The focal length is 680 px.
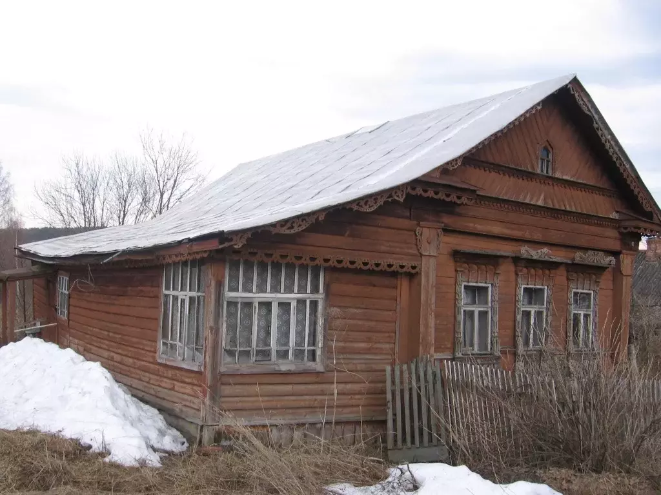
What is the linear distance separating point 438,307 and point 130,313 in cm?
459

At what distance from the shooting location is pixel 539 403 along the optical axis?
23.0 ft

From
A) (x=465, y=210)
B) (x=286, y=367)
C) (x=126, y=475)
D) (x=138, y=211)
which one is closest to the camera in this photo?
(x=126, y=475)

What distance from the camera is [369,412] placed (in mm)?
8922

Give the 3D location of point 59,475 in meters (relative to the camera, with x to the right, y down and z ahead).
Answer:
(-2.49, 2.10, 6.30)

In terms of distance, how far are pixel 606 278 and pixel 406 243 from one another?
5.11 m

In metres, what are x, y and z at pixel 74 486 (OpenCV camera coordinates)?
(-2.32, 2.17, 6.21)

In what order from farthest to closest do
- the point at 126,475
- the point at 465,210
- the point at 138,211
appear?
1. the point at 138,211
2. the point at 465,210
3. the point at 126,475

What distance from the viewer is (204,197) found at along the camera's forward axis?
15797mm

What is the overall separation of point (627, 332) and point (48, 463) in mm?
10149

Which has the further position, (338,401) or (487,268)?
(487,268)

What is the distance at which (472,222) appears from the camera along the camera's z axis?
10.1 m

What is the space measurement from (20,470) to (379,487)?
3.28m

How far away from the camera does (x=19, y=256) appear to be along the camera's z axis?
15477 mm

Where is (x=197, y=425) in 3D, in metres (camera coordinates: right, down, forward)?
(-1.54, 2.07, 7.94)

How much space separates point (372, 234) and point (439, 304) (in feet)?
5.32

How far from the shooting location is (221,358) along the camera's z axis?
7.91m

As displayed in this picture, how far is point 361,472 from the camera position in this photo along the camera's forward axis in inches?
262

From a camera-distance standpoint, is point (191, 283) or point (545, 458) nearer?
point (545, 458)

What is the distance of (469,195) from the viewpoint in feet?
31.2

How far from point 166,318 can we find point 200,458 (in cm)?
237

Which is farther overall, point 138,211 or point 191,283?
point 138,211

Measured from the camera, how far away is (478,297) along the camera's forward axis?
10508 mm
